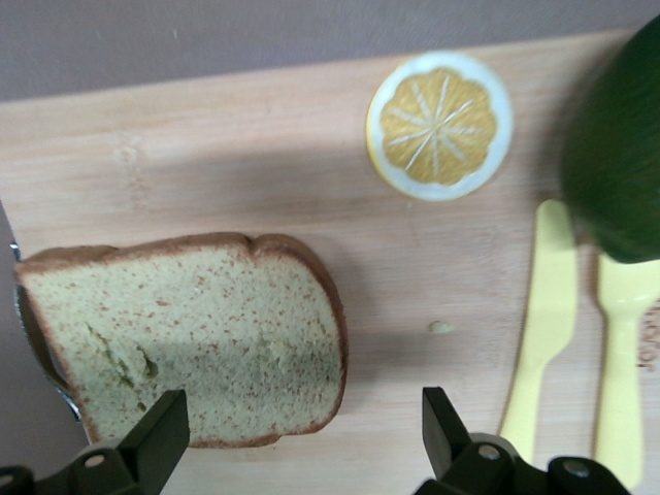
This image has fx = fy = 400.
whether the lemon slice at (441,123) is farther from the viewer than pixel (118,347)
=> no
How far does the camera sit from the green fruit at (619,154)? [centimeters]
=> 11.9 cm
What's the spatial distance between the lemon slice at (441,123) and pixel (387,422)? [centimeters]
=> 15.3 cm
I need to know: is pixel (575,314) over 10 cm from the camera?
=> yes
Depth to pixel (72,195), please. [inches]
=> 7.3 in
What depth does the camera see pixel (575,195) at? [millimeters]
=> 138 mm
